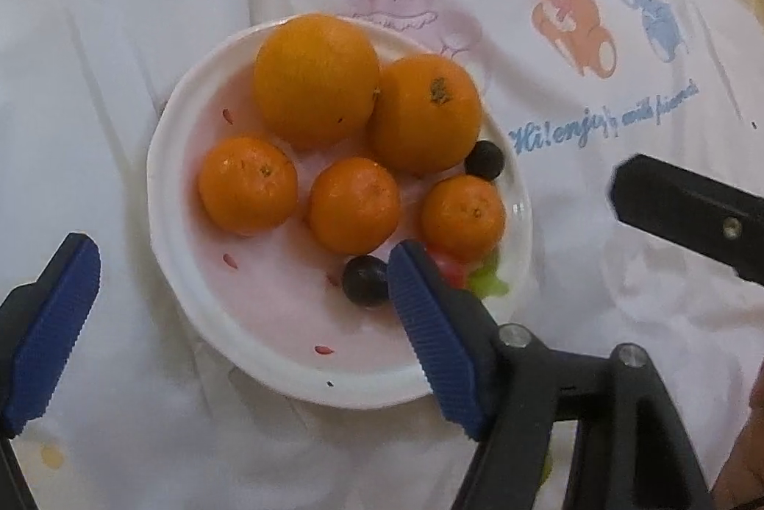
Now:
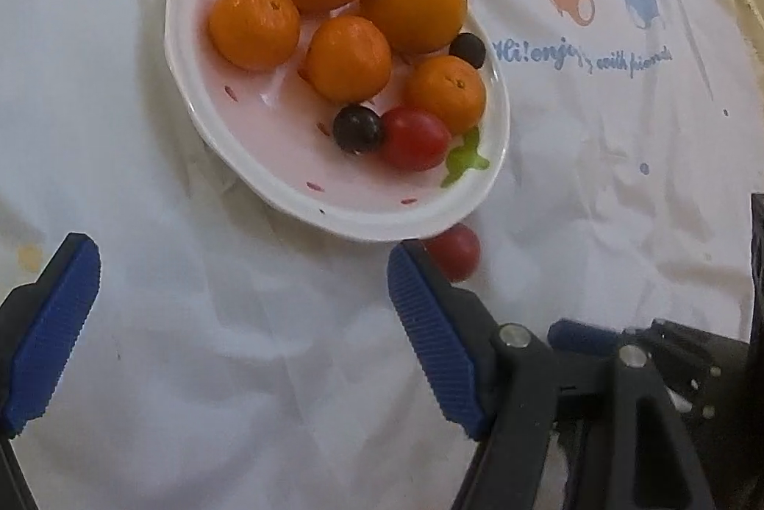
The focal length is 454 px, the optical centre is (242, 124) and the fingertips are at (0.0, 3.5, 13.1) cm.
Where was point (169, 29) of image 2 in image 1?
[154, 212]
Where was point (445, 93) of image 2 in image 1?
[461, 227]
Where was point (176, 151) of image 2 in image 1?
[178, 334]
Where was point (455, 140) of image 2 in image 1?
[473, 265]
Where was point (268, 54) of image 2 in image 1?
[263, 222]
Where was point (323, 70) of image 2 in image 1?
[327, 227]
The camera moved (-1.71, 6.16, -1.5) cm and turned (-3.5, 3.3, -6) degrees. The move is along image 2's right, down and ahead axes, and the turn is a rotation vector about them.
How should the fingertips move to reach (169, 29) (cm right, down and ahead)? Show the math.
In image 1: (154, 212)
Lens distortion: small
Without the rotation = (154, 212) rotated by (3.5, -3.3, 6) degrees = (120, 174)
Parallax in y = 174 - 29 = 145 px
Pixels from centre = 174 - 124 = 50 px
Depth = (focal length * move down - pixels from centre * move ahead) / parallax = (454 * 6.16 - 50 * (-1.5)) / 145 = (2796.64 - (-75)) / 145 = 2871.64 / 145 = 19.8 cm
Right of the camera = (x - centre x) * depth / focal length = (169 - 242) * 19.8 / 454 = -3.2 cm
Down from the camera = (y - centre y) * depth / focal length = (29 - 124) * 19.8 / 454 = -4.1 cm
From the fingertips = (right, down, depth) - fingertips = (-3.2, -4.1, 19.8) - (0.0, 3.5, 13.1) = (-3.2, -7.6, 6.7) cm
Between the fingers? no
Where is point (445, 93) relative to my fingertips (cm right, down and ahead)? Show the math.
In image 1: (461, 227)
Lens distortion: too large to triangulate
Depth by eye ~ 21.6 cm
Right of the camera ~ 10.4 cm
Down from the camera ~ -1.6 cm
From the fingertips = (right, down, depth) - fingertips = (10.4, -1.6, 21.6) - (0.0, 3.5, 13.1) = (10.4, -5.1, 8.5) cm
Between the fingers? no
